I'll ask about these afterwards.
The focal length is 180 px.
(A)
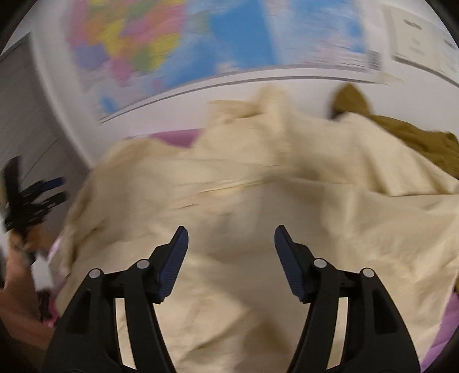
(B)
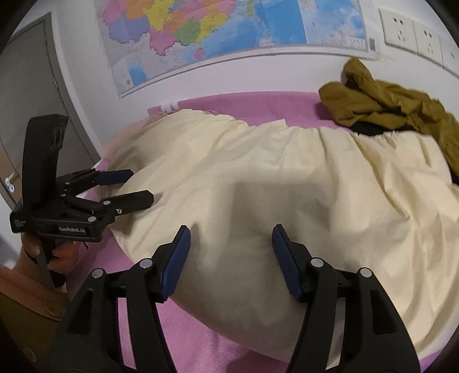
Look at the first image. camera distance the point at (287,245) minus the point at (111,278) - 2.5 cm
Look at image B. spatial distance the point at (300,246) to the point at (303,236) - 2.4 cm
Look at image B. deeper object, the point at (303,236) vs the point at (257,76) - The point at (257,76)
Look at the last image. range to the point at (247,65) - 33.6 cm
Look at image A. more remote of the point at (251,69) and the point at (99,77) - The point at (99,77)
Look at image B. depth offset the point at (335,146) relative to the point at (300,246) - 6.5 cm
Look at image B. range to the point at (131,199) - 14.1 cm
